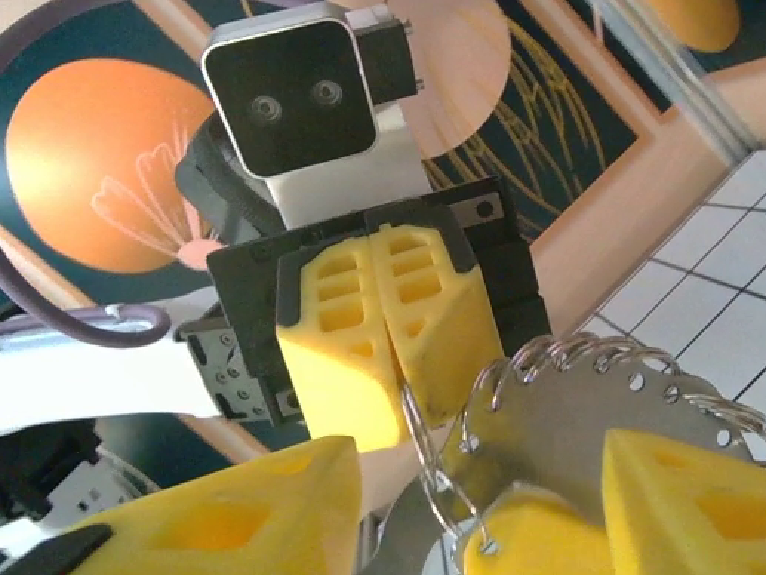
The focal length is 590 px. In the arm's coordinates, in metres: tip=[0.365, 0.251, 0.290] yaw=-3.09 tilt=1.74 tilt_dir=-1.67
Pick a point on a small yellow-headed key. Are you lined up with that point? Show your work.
Small yellow-headed key: at (535, 543)
Where the gripper would land if lowered vertically: below the image
Offset right in the image ≈ -0.009 m
Offset up in the image ≈ 0.012 m
Image right, in the arm's axes = (cos(yaw), sin(yaw)) = (cos(-3.09), sin(-3.09)) = (-0.999, -0.052)
Image up, in the arm's axes = (-sin(yaw), cos(yaw)) = (0.052, -0.999)
Move = offset right × image right + offset up × image up = -0.009 × (-0.999, -0.052) + 0.012 × (0.052, -0.999) = (0.010, -0.012) m
Goal = tip + move = (0.365, 0.251) + (0.010, -0.012) = (0.375, 0.239) m
Length of the move = √(0.010² + (-0.012)²) = 0.016 m
Lined up (within 0.02 m)? 0.016 < 0.02, so yes
